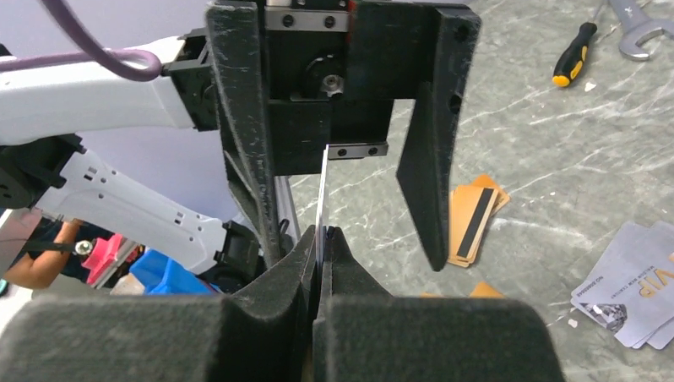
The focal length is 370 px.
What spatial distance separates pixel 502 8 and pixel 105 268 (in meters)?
1.43

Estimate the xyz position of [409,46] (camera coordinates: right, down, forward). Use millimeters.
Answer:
(36, -72, 181)

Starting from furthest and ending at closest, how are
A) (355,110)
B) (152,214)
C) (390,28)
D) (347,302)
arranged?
(152,214)
(355,110)
(390,28)
(347,302)

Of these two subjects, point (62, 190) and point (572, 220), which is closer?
point (572, 220)

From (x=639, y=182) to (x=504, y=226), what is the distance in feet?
0.40

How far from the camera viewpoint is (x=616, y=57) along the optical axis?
39.6 centimetres

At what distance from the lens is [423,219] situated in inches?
7.53

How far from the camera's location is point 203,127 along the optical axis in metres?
0.29

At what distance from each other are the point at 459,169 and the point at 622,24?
0.782ft

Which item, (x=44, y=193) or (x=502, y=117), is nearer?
(x=44, y=193)

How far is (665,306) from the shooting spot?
0.871 feet

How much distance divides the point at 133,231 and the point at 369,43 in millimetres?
372

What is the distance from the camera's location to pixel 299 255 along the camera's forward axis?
107 mm

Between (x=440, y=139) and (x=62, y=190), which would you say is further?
(x=62, y=190)

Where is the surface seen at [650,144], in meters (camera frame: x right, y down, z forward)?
(0.287, -0.042, 0.329)

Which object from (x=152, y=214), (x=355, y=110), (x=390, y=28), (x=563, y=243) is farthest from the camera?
(x=152, y=214)

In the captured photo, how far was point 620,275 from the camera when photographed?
292 mm

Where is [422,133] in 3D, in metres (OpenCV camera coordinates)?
(0.044, -0.029, 0.187)

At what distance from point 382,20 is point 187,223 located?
0.37 metres

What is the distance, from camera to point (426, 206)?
186 mm

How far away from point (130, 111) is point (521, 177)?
388mm

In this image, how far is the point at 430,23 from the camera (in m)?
0.17

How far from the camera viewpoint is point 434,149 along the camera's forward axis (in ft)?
0.58
